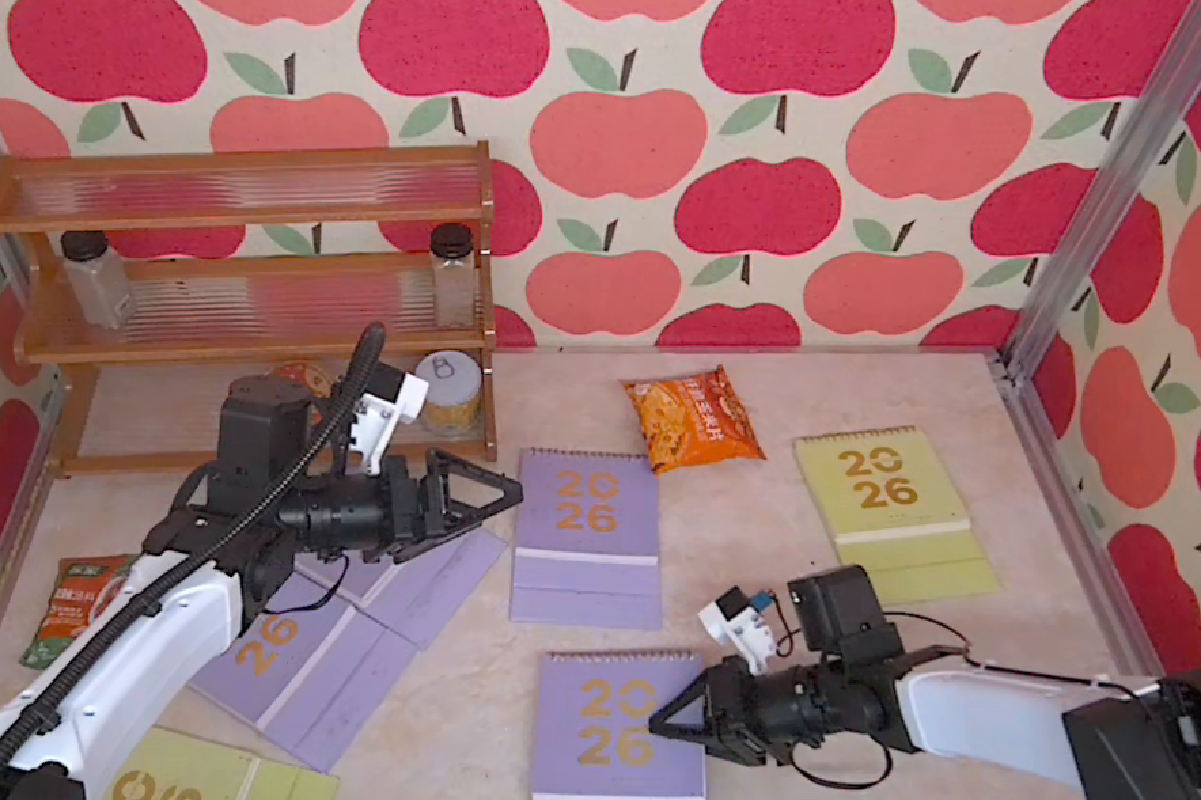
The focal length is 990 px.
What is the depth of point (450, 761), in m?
0.907
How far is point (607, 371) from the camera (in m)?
1.221
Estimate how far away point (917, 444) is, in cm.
112.9
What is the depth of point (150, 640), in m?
0.540
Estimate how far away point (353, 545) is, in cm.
72.2
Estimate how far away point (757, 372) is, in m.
1.223
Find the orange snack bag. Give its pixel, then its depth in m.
(689, 420), 1.107 m
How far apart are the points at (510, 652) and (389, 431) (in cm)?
32.7
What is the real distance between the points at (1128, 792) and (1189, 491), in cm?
62.6
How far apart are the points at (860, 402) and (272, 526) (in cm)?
78.6
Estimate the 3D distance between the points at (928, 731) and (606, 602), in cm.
39.3
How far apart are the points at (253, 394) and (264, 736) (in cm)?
39.2
